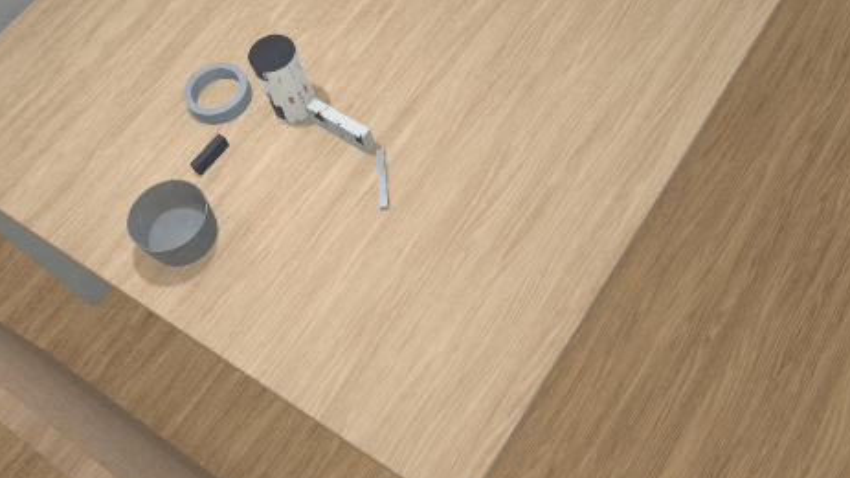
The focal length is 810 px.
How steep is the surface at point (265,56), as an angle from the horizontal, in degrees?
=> 1
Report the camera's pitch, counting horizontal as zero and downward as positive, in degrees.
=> 60
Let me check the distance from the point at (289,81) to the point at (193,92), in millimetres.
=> 199
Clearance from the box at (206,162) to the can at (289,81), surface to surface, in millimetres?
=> 80
